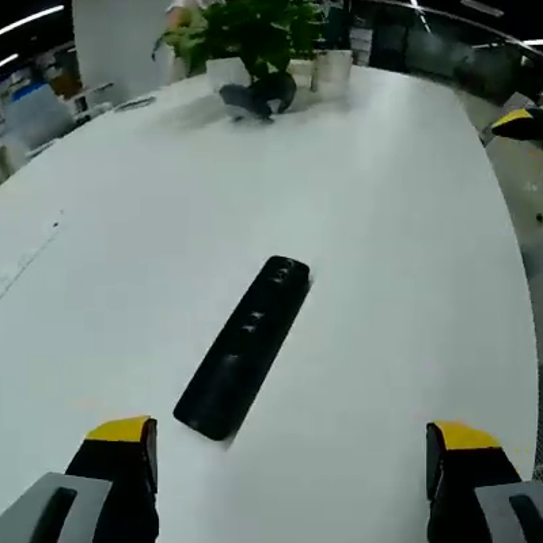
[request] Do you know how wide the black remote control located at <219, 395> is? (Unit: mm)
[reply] I'd put it at 43 mm.
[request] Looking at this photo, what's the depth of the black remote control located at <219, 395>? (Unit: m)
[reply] I'd estimate 0.170 m.
